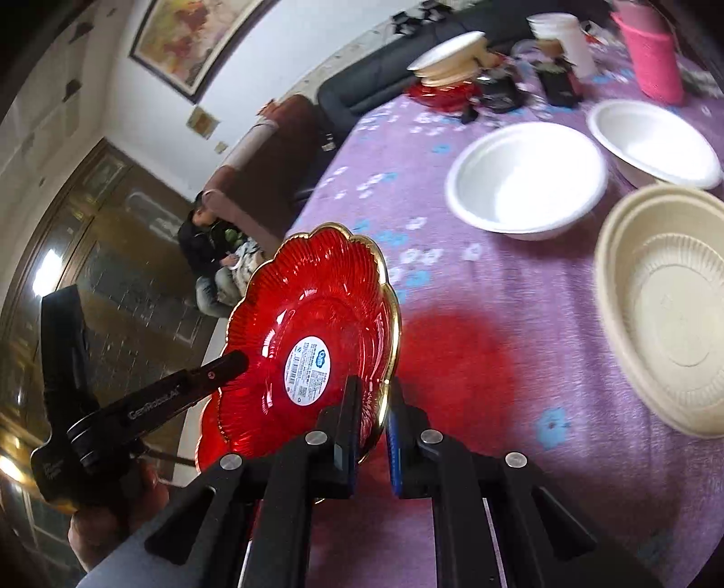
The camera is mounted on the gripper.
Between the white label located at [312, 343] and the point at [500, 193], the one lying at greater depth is the point at [500, 193].
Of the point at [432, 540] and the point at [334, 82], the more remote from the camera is the point at [334, 82].
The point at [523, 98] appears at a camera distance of 25 cm.
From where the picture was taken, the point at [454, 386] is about 17 cm away.
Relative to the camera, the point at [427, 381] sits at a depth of 19 cm.
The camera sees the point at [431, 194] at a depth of 28 cm.
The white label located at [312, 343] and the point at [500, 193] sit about 20 cm from each other.
